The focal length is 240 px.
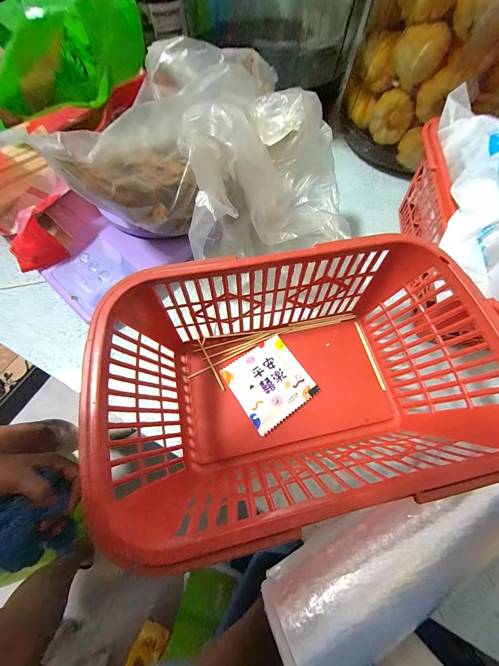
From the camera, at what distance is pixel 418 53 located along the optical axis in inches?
8.72

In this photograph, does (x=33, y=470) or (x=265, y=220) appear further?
(x=33, y=470)

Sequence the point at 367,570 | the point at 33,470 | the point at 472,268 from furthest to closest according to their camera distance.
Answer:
the point at 33,470, the point at 472,268, the point at 367,570

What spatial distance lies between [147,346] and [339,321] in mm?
167

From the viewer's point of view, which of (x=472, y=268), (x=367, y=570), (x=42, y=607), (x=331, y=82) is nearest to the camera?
(x=367, y=570)

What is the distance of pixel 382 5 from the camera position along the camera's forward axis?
0.236 meters

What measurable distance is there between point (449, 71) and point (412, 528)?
388 millimetres

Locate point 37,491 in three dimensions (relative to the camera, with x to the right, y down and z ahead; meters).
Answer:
(-0.247, 0.184, 0.274)

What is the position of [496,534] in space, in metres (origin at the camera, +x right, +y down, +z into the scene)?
(0.138, 0.113, 0.132)

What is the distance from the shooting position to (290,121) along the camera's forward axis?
6.71 inches

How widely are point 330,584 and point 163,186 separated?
0.880 feet

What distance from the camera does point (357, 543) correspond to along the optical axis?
5.27 inches

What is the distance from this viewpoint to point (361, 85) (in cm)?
28.1

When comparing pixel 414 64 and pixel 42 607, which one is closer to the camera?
pixel 414 64

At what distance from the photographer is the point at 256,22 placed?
11.57 inches

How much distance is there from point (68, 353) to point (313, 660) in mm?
250

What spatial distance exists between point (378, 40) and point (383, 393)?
362mm

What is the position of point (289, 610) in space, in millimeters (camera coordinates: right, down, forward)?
(20, 138, 117)

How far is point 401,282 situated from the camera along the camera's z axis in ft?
0.577

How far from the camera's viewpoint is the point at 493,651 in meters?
0.141

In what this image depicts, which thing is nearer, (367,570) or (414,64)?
(367,570)

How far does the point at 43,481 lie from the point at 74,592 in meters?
0.809

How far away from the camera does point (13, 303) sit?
0.222 m
